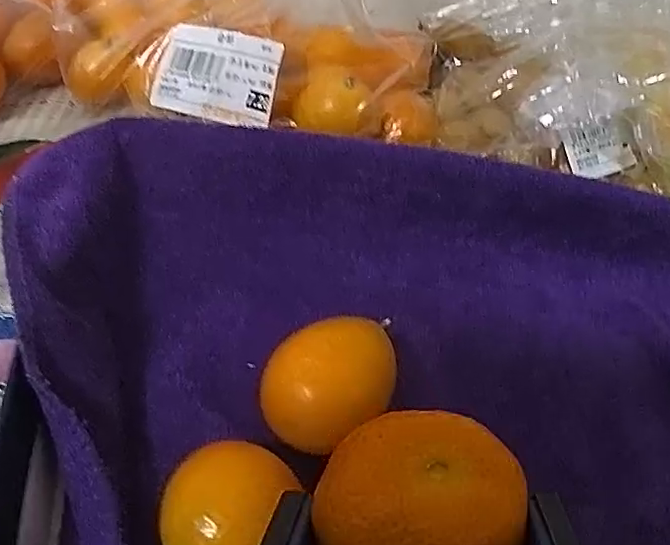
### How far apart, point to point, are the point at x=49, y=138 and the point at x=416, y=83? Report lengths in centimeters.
about 15.6 cm

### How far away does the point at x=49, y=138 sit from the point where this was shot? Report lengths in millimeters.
about 239 mm

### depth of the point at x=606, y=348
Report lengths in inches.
about 7.9 in

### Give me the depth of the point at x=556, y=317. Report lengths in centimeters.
about 20.7 cm

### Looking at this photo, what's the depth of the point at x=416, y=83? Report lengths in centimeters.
about 25.1 cm

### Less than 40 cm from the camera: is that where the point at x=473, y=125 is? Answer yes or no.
yes

